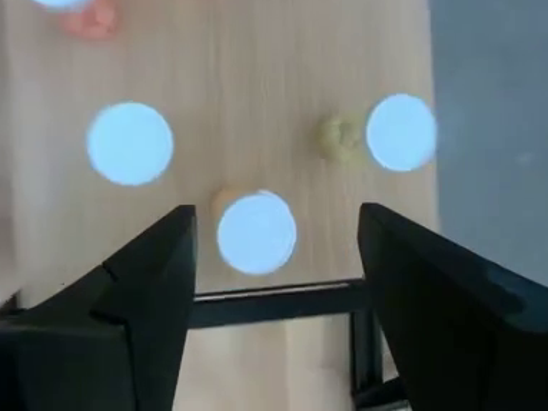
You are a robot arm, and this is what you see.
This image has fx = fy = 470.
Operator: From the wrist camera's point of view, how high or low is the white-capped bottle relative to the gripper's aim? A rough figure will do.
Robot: 24 millimetres down.
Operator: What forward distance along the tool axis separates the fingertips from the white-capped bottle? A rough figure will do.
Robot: 39 millimetres.
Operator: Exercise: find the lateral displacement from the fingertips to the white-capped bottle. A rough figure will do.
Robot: 6 millimetres left.
